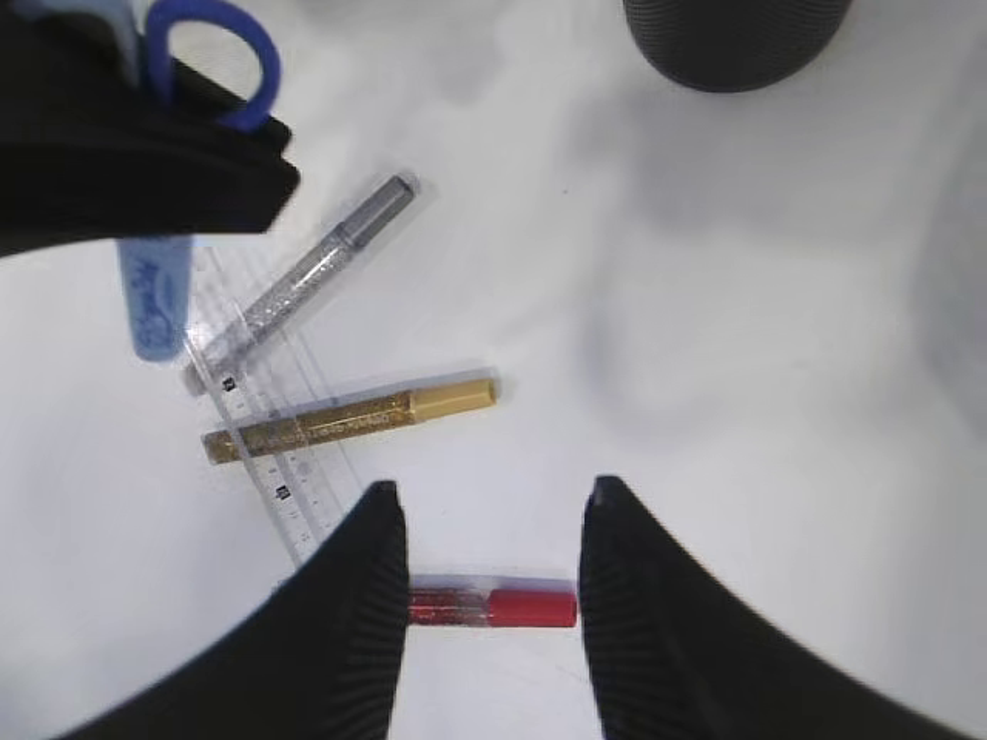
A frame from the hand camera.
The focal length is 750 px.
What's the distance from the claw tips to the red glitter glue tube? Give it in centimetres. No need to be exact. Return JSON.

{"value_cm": 20}

